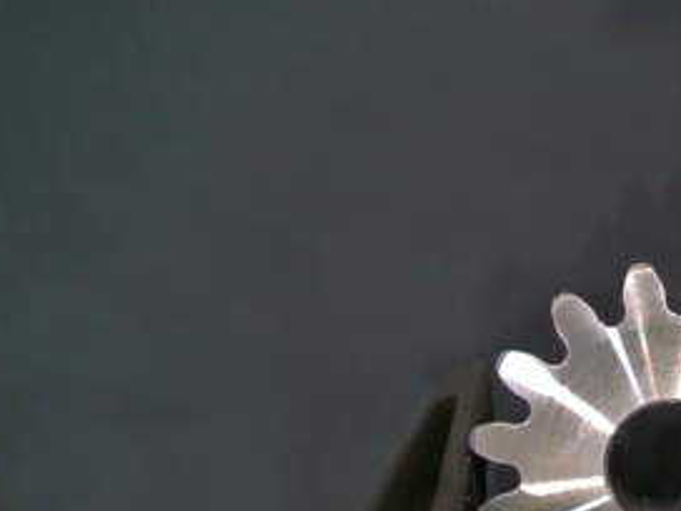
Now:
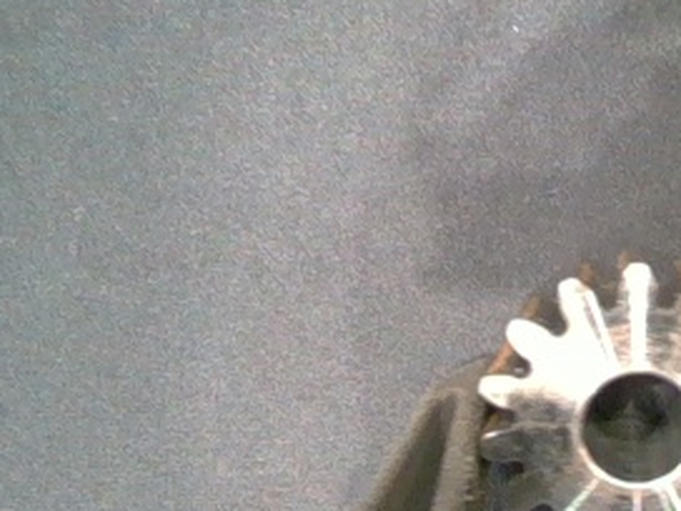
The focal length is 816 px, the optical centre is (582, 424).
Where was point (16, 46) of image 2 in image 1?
out of view
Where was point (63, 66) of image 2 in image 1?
out of view
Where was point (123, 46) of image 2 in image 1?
out of view
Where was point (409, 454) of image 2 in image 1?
on the gripper
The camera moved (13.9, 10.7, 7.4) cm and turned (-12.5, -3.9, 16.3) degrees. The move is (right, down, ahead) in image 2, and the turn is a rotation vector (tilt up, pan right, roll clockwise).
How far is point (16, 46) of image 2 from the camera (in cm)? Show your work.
In image 1: out of view, so can't triangulate
Estimated depth: about 11.6 cm
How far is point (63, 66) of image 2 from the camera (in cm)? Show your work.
In image 1: out of view, so can't triangulate
Estimated depth: about 11.7 cm
